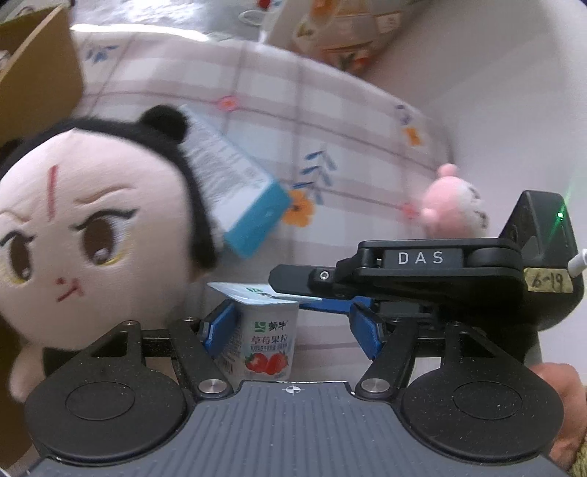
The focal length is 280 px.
**Question:** Which one is closer to the lens, the point at (229, 145) or the point at (498, 211), in this image? Tell me briefly.
**Answer:** The point at (229, 145).

**Question:** Does the point at (223, 142) appear deeper in the image than the point at (446, 119)? True or false?
**Answer:** False

**Question:** Say how far the point at (446, 119) is from the point at (379, 353). Answer in cm. Tell me briefly.
**Answer:** It comes to 44.7 cm.

**Question:** Give the depth of the point at (343, 56) relative to the camera. Answer in cm. Tell me briefly.
**Answer:** Somewhere near 49.9 cm.

**Question:** Can you measure the point at (498, 211) to the point at (223, 142), in cm? Tell me briefly.
**Answer:** Roughly 34.2 cm.

